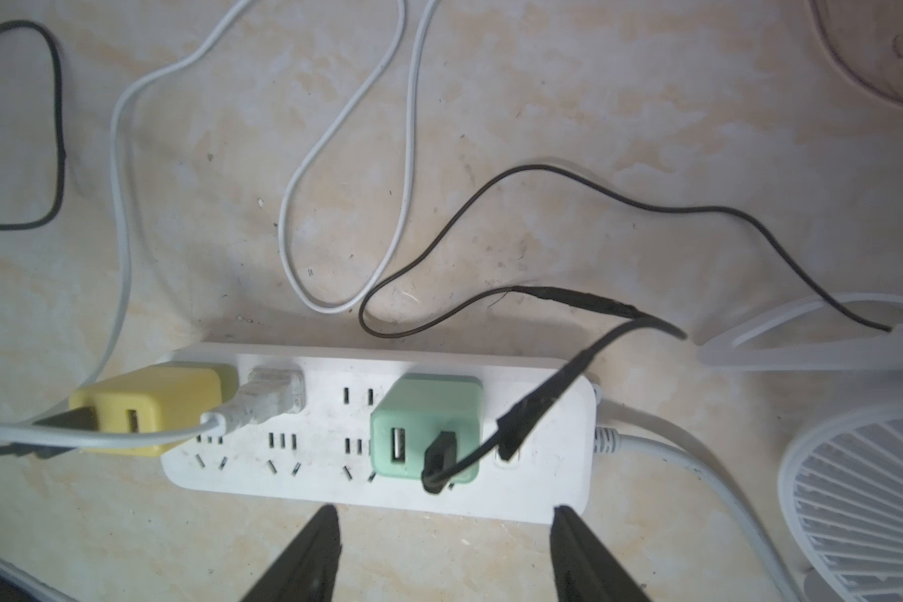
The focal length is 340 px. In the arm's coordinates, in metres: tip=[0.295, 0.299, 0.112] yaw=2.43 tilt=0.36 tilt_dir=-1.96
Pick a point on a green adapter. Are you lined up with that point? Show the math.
Green adapter: at (430, 405)
Where the gripper would land: (456, 463)
Error right in the picture: about -0.012 m
Error up in the picture: about 0.012 m
Picture right, in the arm's axes = (cos(yaw), sin(yaw)) = (cos(2.43), sin(2.43)) = (-0.757, 0.653)
Picture up, in the arm's axes = (-sin(yaw), cos(yaw)) = (-0.653, -0.757)
Move = error right * picture right + error up * picture up = -0.012 * (-0.757, 0.653) + 0.012 * (-0.653, -0.757) = (0.001, -0.017) m
New position = tip + move = (0.295, 0.299) + (0.001, -0.017) = (0.296, 0.282) m
Distance to move = sqrt(0.001^2 + (-0.017)^2) = 0.017 m
Lined up (within 0.02 m)? 0.017 < 0.02, so yes
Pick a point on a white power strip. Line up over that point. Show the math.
White power strip: at (299, 455)
Where the gripper would land: (456, 463)
Error right in the picture: about -0.086 m
Error up in the picture: about -0.029 m, after correcting for the viewing angle (in raw pixels, the point is above the landing spot)
Picture right, in the arm's axes = (cos(yaw), sin(yaw)) = (cos(2.43), sin(2.43)) = (-0.757, 0.653)
Picture up, in the arm's axes = (-sin(yaw), cos(yaw)) = (-0.653, -0.757)
Move = error right * picture right + error up * picture up = -0.086 * (-0.757, 0.653) + (-0.029) * (-0.653, -0.757) = (0.084, -0.034) m
New position = tip + move = (0.295, 0.299) + (0.084, -0.034) = (0.379, 0.265) m
Distance to move = sqrt(0.084^2 + (-0.034)^2) = 0.091 m
Lined up to begin with (within 0.02 m)? 0.091 >= 0.02, so no
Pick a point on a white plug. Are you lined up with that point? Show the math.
White plug: at (268, 396)
Where the gripper would land: (456, 463)
Error right in the picture: about -0.090 m
Error up in the picture: about 0.006 m
Picture right, in the arm's axes = (cos(yaw), sin(yaw)) = (cos(2.43), sin(2.43)) = (-0.757, 0.653)
Picture up, in the arm's axes = (-sin(yaw), cos(yaw)) = (-0.653, -0.757)
Move = error right * picture right + error up * picture up = -0.090 * (-0.757, 0.653) + 0.006 * (-0.653, -0.757) = (0.064, -0.063) m
New position = tip + move = (0.295, 0.299) + (0.064, -0.063) = (0.359, 0.236) m
Distance to move = sqrt(0.064^2 + (-0.063)^2) = 0.090 m
Lined up (within 0.02 m)? 0.090 >= 0.02, so no
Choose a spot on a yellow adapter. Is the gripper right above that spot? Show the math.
Yellow adapter: at (157, 398)
Where the gripper would land: (456, 463)
Error right in the picture: about -0.120 m
Error up in the picture: about 0.012 m
Picture right, in the arm's axes = (cos(yaw), sin(yaw)) = (cos(2.43), sin(2.43)) = (-0.757, 0.653)
Picture up, in the arm's axes = (-sin(yaw), cos(yaw)) = (-0.653, -0.757)
Move = error right * picture right + error up * picture up = -0.120 * (-0.757, 0.653) + 0.012 * (-0.653, -0.757) = (0.083, -0.087) m
New position = tip + move = (0.295, 0.299) + (0.083, -0.087) = (0.378, 0.212) m
Distance to move = sqrt(0.083^2 + (-0.087)^2) = 0.120 m
Lined up (within 0.02 m)? 0.120 >= 0.02, so no
